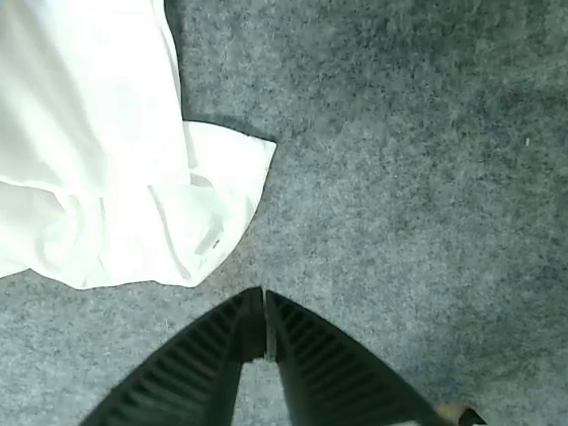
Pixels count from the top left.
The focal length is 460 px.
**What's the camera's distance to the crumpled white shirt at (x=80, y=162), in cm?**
about 18.6 cm

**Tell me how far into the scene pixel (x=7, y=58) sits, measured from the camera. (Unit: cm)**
about 17.6 cm

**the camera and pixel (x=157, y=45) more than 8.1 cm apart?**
yes

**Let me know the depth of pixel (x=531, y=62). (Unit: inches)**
about 7.6 in

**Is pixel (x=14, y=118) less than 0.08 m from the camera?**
no

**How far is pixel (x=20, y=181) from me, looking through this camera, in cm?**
about 17.4 cm

